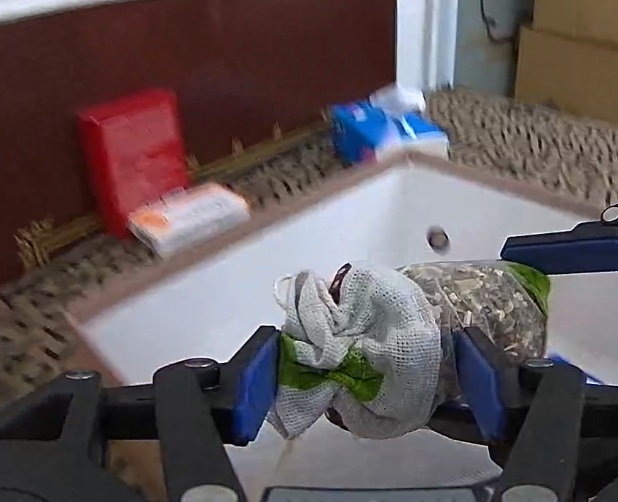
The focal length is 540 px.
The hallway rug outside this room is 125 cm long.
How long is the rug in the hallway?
The hallway rug is 125 cm long.
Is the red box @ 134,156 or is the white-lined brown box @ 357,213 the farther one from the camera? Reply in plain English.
My answer is the red box.
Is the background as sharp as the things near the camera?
No, the background looks blurrier than the things close to the camera.
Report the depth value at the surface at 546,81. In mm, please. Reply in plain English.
1369 mm from the camera.
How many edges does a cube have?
12 edges
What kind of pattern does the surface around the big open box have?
Mottled brown and dark patches
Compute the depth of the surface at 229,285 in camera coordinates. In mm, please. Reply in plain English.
Approximately 320 mm.
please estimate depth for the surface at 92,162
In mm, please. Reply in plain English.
Estimated at 501 mm.
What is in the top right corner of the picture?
Brown cardboard boxes
